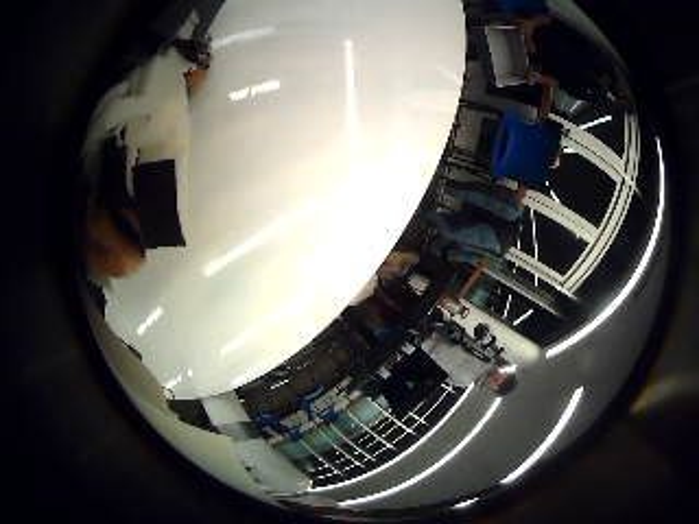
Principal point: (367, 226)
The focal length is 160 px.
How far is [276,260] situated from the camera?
0.135 metres

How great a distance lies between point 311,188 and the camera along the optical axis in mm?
131

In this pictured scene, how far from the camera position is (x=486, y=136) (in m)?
1.802

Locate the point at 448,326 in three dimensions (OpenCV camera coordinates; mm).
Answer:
(593, 786, 1042)

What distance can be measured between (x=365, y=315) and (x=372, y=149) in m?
1.912

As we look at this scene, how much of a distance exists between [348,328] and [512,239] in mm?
2083

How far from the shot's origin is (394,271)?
3.647ft

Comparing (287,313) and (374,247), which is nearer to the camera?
(287,313)

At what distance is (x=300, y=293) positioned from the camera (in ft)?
0.574

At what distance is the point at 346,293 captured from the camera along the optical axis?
0.815ft

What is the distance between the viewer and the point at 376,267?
280 millimetres

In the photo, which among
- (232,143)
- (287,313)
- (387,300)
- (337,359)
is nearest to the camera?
(232,143)

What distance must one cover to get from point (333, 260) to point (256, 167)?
133 millimetres

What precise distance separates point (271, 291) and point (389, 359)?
1.062m

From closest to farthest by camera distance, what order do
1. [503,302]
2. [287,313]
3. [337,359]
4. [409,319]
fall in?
1. [287,313]
2. [409,319]
3. [337,359]
4. [503,302]

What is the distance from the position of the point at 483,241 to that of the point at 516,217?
31.1 centimetres

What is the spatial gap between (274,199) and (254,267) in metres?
0.063

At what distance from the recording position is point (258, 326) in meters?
0.147

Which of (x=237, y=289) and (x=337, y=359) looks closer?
(x=237, y=289)

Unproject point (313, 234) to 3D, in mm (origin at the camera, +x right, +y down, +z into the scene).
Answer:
(-56, 11, 154)

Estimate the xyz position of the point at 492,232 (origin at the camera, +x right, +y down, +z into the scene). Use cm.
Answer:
(89.7, 6.8, 103.3)

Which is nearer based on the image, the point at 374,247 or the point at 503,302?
the point at 374,247

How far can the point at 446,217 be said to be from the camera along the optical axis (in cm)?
124.1
